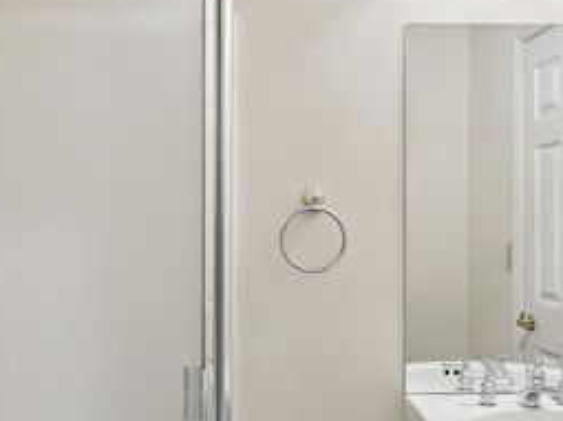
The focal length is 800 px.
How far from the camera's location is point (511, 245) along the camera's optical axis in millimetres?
2083

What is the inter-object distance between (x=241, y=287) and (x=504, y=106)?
819mm

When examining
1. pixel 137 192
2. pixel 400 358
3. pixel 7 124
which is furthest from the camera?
pixel 400 358

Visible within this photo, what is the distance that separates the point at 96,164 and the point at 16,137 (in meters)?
0.16

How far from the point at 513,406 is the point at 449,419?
0.72 ft

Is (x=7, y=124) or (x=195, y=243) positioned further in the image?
(x=195, y=243)

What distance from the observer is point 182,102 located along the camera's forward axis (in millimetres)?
1470

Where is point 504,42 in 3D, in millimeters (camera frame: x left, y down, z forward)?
(-566, -424, 2096)

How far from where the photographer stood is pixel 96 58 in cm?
130

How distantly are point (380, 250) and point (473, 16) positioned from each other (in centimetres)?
64

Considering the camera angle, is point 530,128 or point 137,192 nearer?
point 137,192

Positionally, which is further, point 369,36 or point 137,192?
point 369,36

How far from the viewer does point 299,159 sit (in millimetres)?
2055

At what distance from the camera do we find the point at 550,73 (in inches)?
82.6

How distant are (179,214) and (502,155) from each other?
3.27ft

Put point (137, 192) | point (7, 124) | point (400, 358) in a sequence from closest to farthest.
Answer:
1. point (7, 124)
2. point (137, 192)
3. point (400, 358)

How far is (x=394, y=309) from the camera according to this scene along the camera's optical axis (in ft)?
6.75

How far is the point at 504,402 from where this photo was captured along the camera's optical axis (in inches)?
79.2

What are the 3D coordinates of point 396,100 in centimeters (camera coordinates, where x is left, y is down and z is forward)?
(-29, -28, 209)

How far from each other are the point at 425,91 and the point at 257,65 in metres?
0.44

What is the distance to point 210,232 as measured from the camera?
4.97 feet

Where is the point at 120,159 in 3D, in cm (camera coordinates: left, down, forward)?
(27, -8, 134)

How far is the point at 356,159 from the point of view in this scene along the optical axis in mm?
2070
